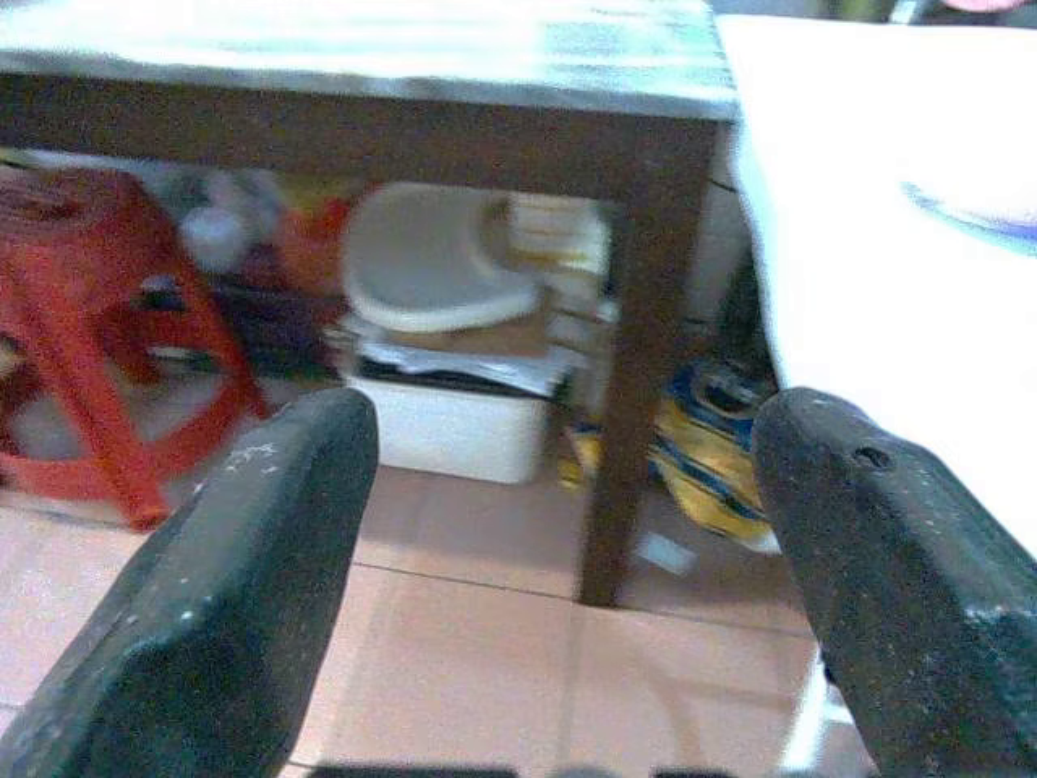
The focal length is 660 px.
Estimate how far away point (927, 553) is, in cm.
6.3
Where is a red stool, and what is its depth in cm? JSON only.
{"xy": [85, 235], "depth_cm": 80.9}
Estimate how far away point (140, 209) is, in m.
0.868
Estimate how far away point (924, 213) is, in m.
0.298
